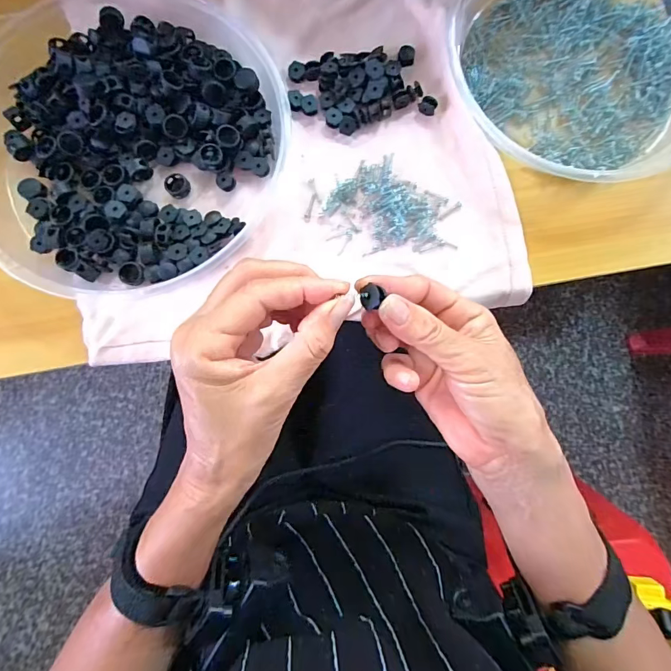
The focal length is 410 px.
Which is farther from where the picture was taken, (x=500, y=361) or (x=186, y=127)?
(x=186, y=127)

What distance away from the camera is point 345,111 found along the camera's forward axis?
29.7 cm

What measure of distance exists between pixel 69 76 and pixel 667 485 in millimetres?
1110

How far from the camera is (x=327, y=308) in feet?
0.669

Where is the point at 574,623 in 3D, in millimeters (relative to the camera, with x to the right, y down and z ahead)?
(139, 165, 256)

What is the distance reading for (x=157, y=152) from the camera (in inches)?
11.62

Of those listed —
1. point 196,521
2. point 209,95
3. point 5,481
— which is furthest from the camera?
point 5,481

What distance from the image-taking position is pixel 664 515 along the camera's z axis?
2.712 ft

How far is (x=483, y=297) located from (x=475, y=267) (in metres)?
0.023

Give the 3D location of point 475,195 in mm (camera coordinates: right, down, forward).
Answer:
(107, -108, 303)

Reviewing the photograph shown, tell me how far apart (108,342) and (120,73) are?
0.198 meters

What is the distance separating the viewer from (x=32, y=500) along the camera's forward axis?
2.655ft

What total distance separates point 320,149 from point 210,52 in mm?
111

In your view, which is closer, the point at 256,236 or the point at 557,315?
the point at 256,236

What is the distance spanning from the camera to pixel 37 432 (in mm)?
820

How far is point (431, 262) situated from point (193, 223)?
0.590 feet

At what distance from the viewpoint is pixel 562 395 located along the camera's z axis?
0.835 m

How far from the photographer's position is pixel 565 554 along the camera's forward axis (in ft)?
0.829

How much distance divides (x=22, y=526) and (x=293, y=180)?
0.896m

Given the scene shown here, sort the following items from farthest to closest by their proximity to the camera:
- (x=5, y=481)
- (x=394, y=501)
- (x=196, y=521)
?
(x=5, y=481) > (x=394, y=501) > (x=196, y=521)

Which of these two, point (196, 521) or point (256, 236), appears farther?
point (256, 236)

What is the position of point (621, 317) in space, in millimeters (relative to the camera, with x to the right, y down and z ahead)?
(586, -43, 839)

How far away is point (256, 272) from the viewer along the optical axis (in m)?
0.207
